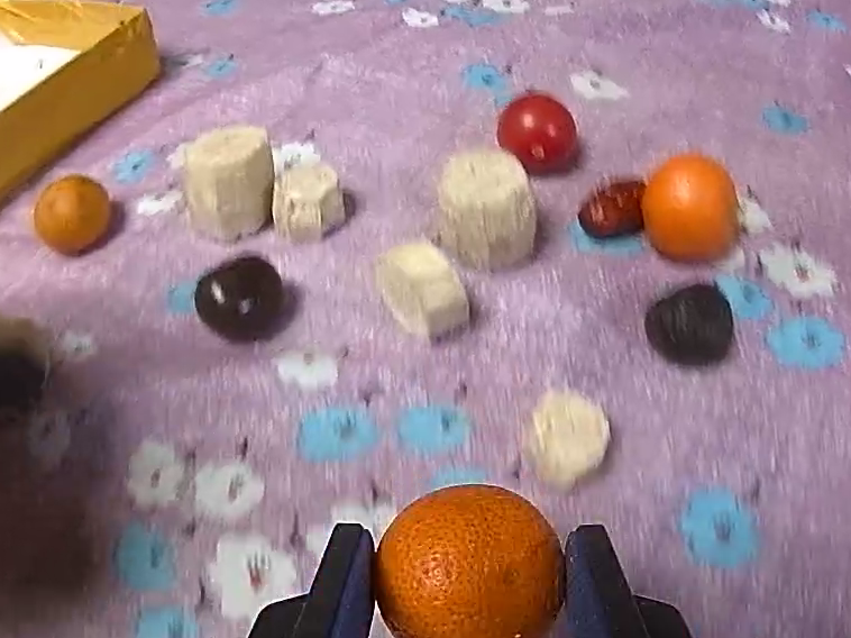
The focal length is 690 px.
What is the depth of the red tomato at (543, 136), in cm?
25.2
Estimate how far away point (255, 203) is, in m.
0.229
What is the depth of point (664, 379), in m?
0.191
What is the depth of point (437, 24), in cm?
33.7
